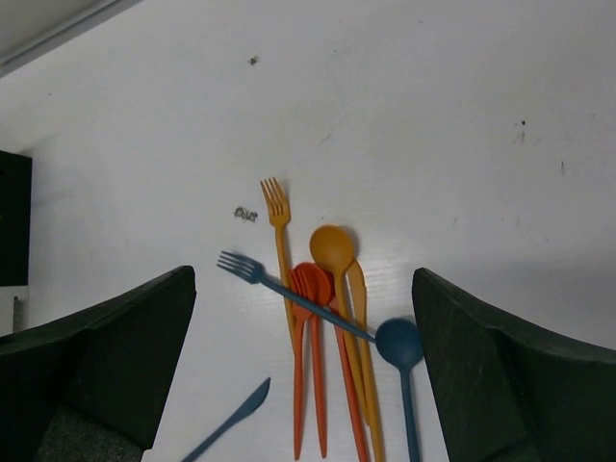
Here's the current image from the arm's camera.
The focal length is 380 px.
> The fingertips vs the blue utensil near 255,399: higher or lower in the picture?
higher
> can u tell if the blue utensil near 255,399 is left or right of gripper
left
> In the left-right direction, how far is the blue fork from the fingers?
6.6cm to the left
